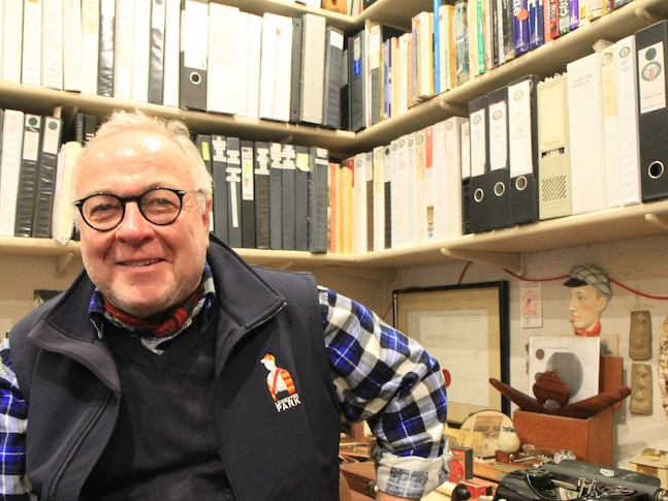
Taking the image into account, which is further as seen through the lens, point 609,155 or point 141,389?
point 609,155

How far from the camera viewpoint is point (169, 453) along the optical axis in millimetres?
1046

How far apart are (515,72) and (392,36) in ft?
2.33

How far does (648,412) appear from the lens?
1453mm

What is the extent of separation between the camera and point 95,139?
1.16 metres

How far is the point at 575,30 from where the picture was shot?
1404mm

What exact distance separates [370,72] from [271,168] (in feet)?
1.53

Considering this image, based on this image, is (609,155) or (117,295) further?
(609,155)

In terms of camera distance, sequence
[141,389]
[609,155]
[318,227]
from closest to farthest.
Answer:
[141,389] → [609,155] → [318,227]

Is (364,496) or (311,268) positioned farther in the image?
(311,268)

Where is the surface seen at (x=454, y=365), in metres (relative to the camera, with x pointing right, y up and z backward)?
(0.39, -0.37, -2.03)

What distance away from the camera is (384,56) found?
2.06 metres

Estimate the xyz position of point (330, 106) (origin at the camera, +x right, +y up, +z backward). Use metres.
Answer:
(-0.01, 0.48, -2.11)

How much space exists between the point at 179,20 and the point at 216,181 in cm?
49

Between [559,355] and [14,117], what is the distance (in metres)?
1.56

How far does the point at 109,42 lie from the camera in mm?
1804

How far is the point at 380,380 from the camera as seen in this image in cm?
114

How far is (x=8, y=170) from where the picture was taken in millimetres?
1689

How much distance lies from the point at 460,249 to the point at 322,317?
2.25ft

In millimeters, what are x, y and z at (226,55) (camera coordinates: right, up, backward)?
(-328, 598, -1951)

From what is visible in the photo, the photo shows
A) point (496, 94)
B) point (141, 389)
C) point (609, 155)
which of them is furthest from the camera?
point (496, 94)

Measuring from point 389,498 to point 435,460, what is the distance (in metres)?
0.11

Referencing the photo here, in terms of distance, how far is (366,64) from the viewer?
2.10 metres
